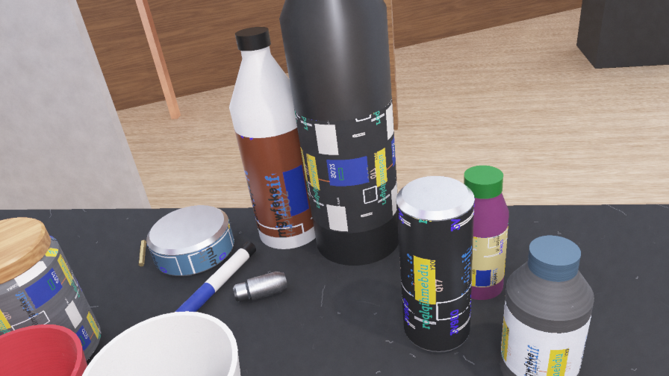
viewer distance to the can seen at (190, 240): 51 cm
the bottle seen at (270, 144)/the surface at (468, 197) closer to camera: The surface at (468, 197)
the surface at (84, 304) camera distance: 43 cm
the surface at (468, 197) → the can seen at (190, 240) length: 29 cm
the surface at (365, 221) z distance from camera: 47 cm
the surface at (324, 127) camera depth: 43 cm
the surface at (390, 121) depth estimate: 45 cm
distance the bottle seen at (270, 144) to the surface at (84, 304): 21 cm
